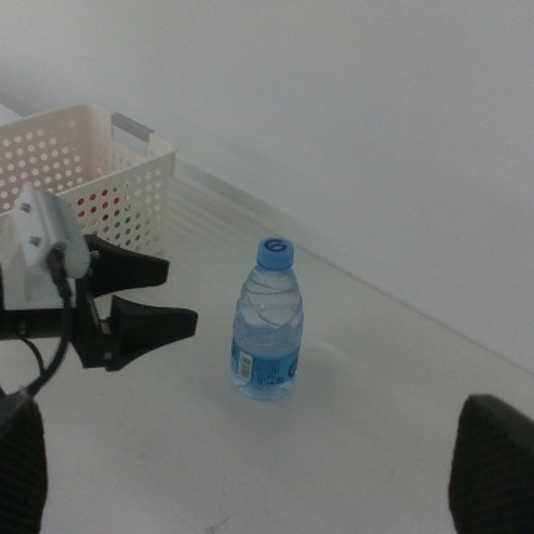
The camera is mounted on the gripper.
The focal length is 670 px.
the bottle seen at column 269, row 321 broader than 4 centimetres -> yes
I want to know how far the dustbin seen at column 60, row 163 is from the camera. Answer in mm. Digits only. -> 867
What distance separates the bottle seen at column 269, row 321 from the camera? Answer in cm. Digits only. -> 58.1
